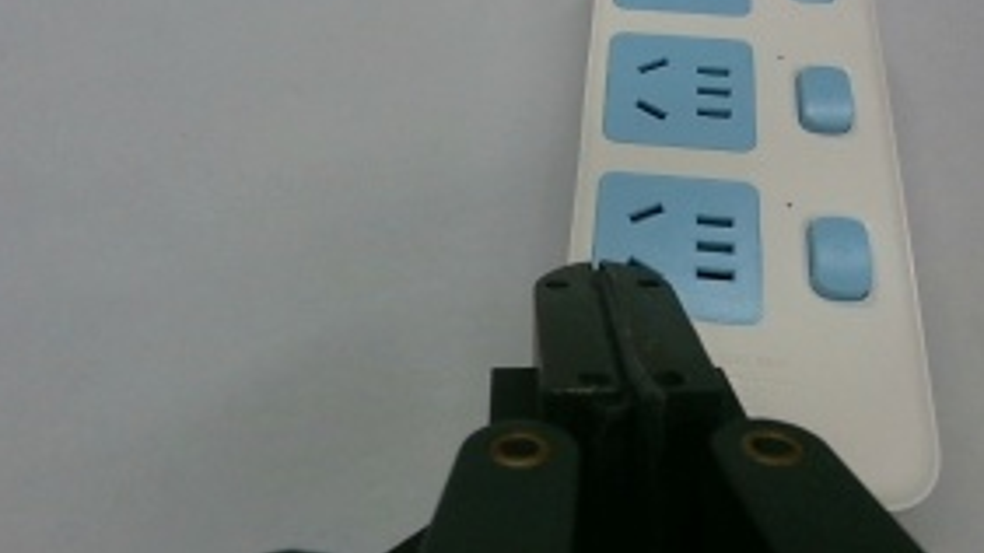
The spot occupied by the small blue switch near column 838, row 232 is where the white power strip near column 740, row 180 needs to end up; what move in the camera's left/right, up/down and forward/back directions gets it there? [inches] right 0.8, down 0.5 and back 0.2
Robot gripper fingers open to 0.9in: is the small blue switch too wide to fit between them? no
